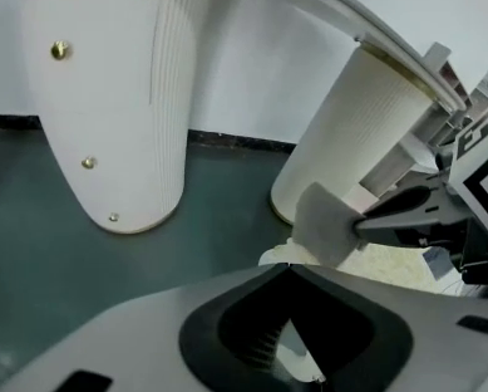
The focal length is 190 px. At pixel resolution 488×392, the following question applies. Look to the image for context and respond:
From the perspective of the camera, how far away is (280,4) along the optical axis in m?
0.506

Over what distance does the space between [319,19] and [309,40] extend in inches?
4.07

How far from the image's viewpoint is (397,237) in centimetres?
14.1

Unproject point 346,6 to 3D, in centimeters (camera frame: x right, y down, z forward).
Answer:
(13.6, -28.0, 17.1)

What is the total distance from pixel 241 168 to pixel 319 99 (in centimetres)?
57.3

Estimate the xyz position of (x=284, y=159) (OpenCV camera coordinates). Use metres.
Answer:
(0.249, -0.233, 1.163)

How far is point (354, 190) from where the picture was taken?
42.78 inches

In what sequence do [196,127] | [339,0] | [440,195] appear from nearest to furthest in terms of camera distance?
[440,195]
[339,0]
[196,127]

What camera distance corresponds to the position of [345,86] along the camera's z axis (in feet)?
1.435

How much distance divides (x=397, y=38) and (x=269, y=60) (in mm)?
629

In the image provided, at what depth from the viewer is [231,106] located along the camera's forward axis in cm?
88.2

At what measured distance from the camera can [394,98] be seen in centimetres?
35.2

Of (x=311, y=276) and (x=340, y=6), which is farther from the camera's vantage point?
(x=340, y=6)

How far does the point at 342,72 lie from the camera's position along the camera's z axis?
447mm

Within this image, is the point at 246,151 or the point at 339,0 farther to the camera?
the point at 246,151

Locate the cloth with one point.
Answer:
(320, 221)

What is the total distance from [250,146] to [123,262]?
0.843 m

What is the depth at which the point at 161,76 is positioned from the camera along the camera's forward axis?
1.035ft
